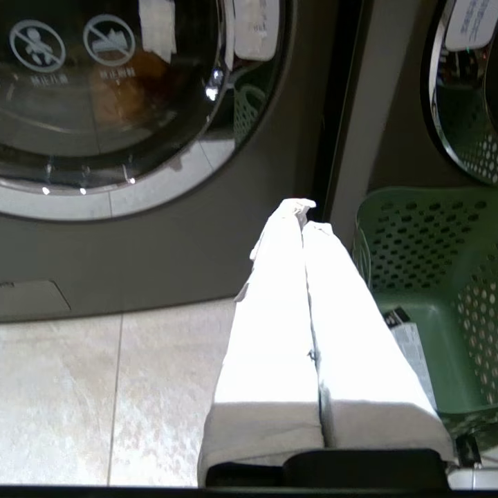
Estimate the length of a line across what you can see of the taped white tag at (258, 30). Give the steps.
Physical size ≈ 5.0 cm
Endpoints: (234, 30), (278, 30)
Size in pixels = 278 − 234 = 44 px
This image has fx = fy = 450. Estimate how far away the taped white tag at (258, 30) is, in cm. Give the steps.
Distance from the camera = focal length × physical size / size in pixels = 450 × 5.0 / 44 = 51.1 cm
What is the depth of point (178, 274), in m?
0.847
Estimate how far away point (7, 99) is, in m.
0.545
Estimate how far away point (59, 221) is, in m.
0.686
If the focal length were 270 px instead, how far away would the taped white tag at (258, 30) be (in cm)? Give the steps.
Distance from the camera = focal length × physical size / size in pixels = 270 × 5.0 / 44 = 30.7 cm
